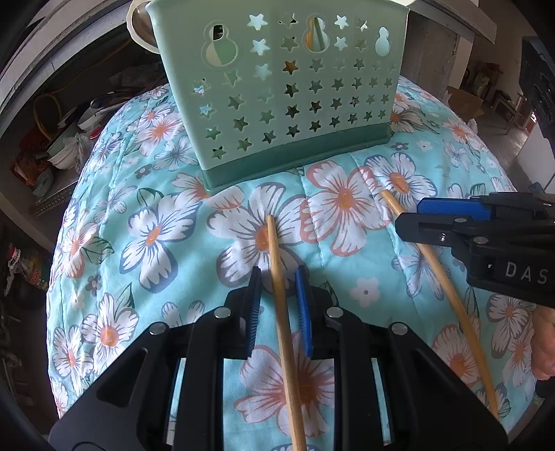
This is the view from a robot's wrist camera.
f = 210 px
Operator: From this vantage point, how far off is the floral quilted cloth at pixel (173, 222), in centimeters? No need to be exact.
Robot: 14 centimeters
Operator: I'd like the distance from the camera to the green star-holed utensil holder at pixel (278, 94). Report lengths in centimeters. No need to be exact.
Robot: 12 centimeters
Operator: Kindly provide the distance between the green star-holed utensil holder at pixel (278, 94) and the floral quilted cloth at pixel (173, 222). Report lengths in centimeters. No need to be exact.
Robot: 11 centimeters
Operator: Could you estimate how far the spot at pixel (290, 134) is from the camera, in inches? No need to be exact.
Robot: 6 inches
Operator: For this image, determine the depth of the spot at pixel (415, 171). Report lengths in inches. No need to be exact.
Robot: 6 inches
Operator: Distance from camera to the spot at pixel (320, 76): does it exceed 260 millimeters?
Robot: No
